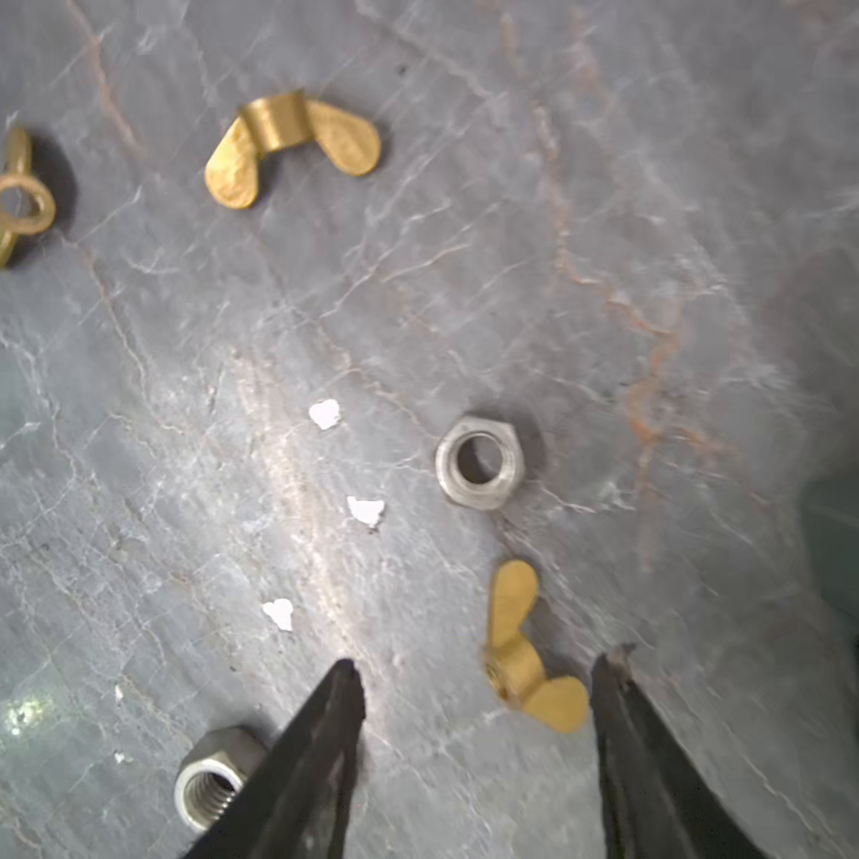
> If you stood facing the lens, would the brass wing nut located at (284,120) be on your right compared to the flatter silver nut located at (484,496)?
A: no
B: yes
B
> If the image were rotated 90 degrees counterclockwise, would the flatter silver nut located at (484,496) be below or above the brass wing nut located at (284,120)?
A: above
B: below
A
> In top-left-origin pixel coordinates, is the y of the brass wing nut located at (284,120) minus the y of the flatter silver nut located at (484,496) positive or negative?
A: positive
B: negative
B
